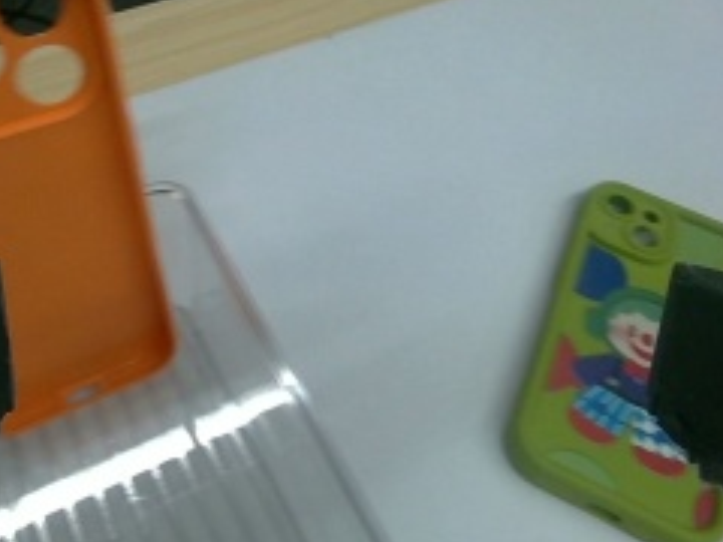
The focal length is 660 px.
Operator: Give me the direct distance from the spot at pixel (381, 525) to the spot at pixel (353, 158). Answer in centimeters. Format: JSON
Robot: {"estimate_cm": 17.1}
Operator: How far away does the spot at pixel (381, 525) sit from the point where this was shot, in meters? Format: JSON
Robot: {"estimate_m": 0.224}
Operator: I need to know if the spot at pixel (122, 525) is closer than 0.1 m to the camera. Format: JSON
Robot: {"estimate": false}
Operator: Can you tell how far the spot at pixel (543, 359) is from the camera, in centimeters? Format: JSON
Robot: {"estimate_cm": 26.4}
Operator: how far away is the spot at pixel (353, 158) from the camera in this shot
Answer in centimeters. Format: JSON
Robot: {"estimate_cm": 32.1}
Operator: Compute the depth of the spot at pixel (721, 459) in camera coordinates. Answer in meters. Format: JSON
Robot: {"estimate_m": 0.082}
